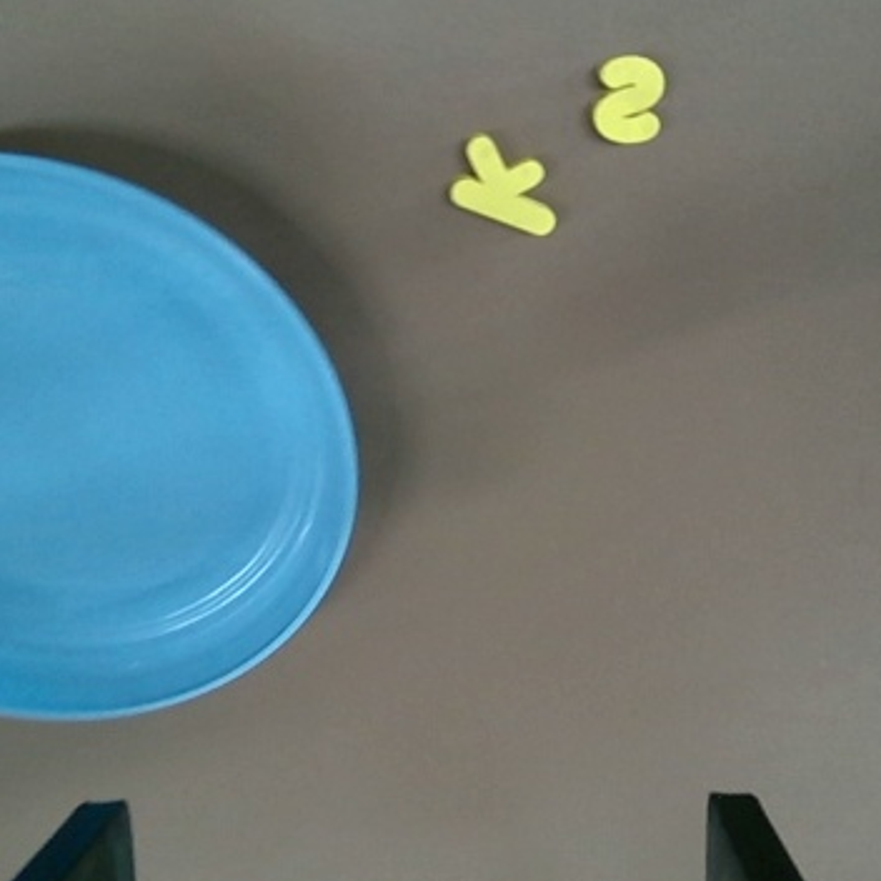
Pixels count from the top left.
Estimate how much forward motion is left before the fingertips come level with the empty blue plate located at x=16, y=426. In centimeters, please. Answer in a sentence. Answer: The gripper's remaining advance to be level with the empty blue plate located at x=16, y=426 is 15.3 centimeters.
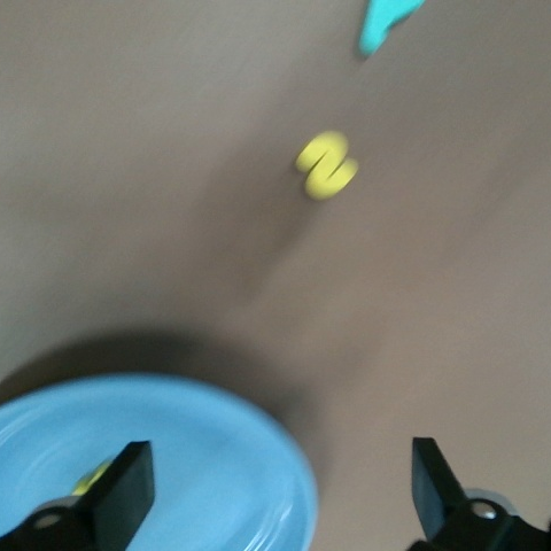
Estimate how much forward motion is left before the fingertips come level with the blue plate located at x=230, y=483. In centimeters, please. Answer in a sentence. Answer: The gripper's remaining advance to be level with the blue plate located at x=230, y=483 is 8.0 centimeters.
